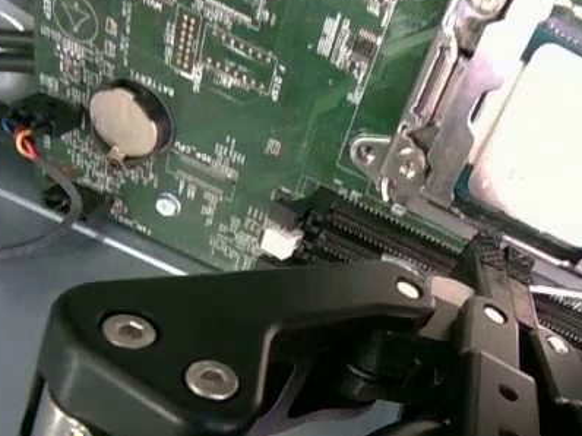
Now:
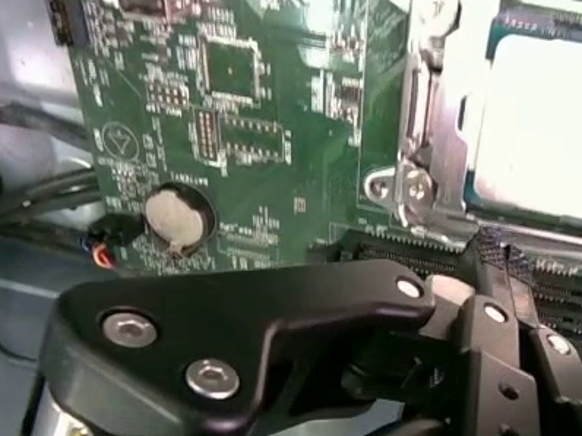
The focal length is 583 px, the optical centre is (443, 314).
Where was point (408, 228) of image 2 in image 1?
[387, 204]
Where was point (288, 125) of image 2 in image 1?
[285, 59]
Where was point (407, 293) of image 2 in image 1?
[406, 294]
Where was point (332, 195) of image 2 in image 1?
[313, 147]
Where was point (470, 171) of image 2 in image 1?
[468, 165]
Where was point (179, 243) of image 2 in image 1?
[122, 150]
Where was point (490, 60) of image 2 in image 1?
[524, 62]
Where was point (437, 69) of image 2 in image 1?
[467, 53]
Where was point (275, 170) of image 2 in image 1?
[256, 102]
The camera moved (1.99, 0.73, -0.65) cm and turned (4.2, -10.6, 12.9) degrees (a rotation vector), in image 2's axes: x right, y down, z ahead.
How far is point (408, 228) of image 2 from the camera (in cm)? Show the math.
Match in image 1: (387, 204)
Lens distortion: small
Without the rotation = (387, 204) rotated by (-4.2, 10.6, -12.9) degrees = (476, 251)
Parallax in x = 476 - 408 = 68 px
Pixels from centre = 476 - 443 = 33 px
Depth = (focal length * move right - pixels from centre * move ahead) / parallax = (583 * 1.99 - 33 * (-0.65)) / 68 = (1160.17 - (-21.45)) / 68 = 1181.62 / 68 = 17.4 cm
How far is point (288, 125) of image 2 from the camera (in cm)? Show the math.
Match in image 1: (285, 59)
Lens distortion: small
Without the rotation = (285, 59) rotated by (-4.2, 10.6, -12.9) degrees = (354, 144)
Parallax in x = 354 - 288 = 66 px
Pixels from centre = 354 - 443 = -89 px
Depth = (focal length * move right - pixels from centre * move ahead) / parallax = (583 * 1.99 - (-89) * (-0.65)) / 66 = (1160.17 - 57.85) / 66 = 1102.32 / 66 = 16.7 cm
